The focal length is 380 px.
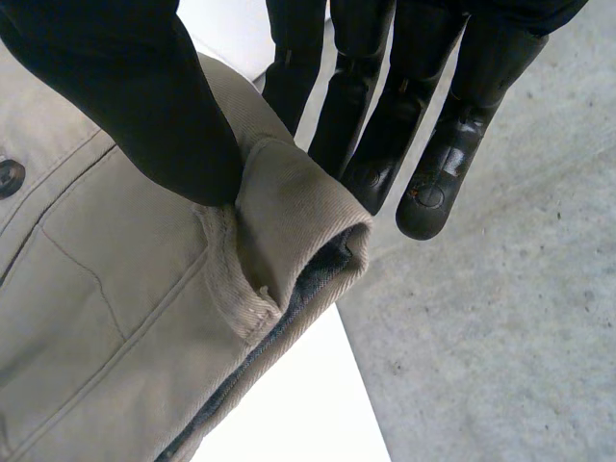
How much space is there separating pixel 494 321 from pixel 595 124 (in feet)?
1.159

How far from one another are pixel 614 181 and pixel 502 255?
0.192 m

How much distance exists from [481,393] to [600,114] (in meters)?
0.486

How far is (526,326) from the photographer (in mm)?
600

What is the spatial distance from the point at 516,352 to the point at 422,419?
7.83 inches

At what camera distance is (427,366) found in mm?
670

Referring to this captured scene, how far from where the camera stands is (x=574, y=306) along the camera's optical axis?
0.572 meters

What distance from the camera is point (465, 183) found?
688mm

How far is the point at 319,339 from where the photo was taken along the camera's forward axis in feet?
2.282

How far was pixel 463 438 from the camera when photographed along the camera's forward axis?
62.2cm

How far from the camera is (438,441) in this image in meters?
0.641

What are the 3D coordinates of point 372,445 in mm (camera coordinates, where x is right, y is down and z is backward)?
(120, 382, -662)

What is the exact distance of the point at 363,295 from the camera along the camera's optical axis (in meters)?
0.757

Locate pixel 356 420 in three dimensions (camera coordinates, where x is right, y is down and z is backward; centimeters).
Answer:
(9.2, 33.8, -66.4)

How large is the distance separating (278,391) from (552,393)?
416 millimetres

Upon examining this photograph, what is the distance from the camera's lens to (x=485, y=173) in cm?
67.2

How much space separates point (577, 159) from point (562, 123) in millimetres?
66

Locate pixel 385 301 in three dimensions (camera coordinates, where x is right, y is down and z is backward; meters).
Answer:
(0.156, 0.142, -0.731)
